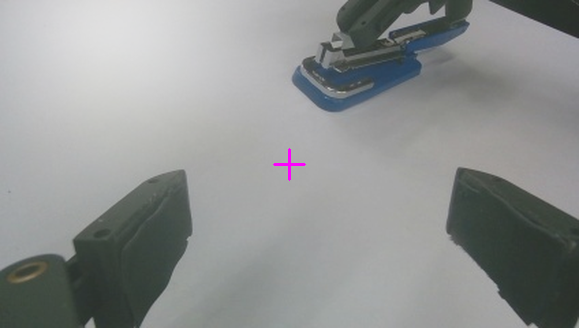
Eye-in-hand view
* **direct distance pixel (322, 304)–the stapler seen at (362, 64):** 18.8 centimetres
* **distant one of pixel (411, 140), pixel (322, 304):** pixel (411, 140)
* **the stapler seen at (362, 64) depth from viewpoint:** 24.7 centimetres
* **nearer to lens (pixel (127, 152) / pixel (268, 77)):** pixel (127, 152)
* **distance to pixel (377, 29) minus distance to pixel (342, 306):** 7.9 centimetres
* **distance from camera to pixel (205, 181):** 17.9 centimetres
